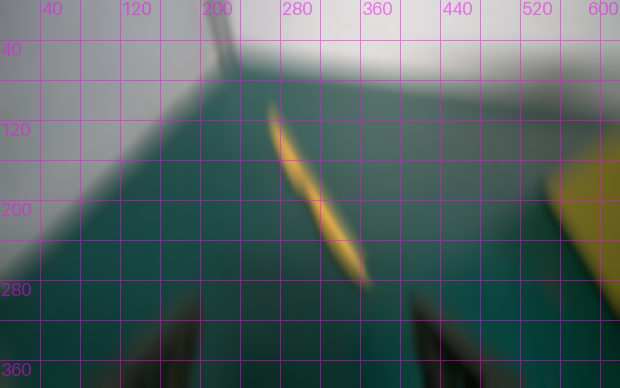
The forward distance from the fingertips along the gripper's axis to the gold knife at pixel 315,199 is 0.114 meters.
